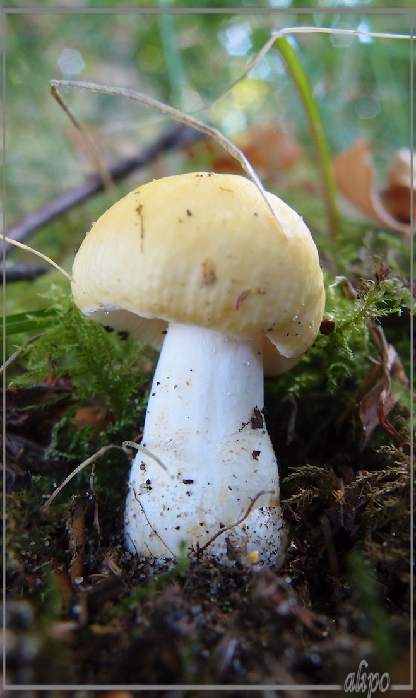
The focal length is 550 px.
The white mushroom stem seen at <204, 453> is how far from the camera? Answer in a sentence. The white mushroom stem seen at <204, 453> appears at a camera distance of 0.107m.
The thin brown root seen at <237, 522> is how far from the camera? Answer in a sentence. The thin brown root seen at <237, 522> appears at a camera distance of 0.101m.
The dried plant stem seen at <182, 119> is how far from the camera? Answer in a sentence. The dried plant stem seen at <182, 119> appears at a camera distance of 0.099m.
